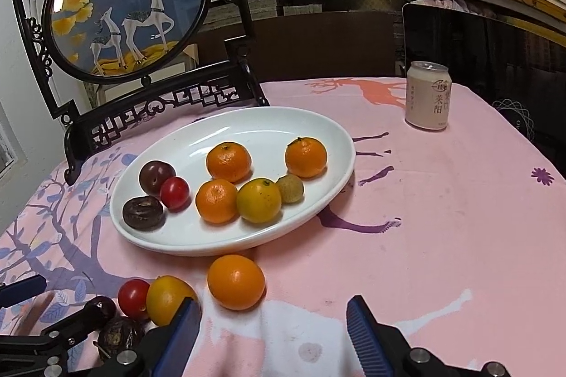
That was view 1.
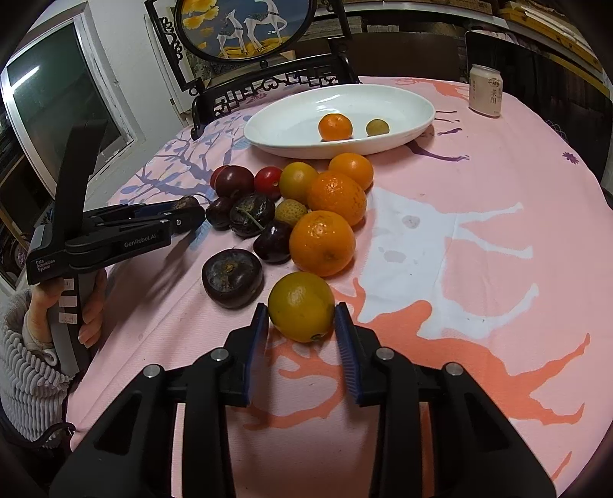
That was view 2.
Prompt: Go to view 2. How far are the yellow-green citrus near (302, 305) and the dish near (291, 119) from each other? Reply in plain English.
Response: Looks like 13 inches.

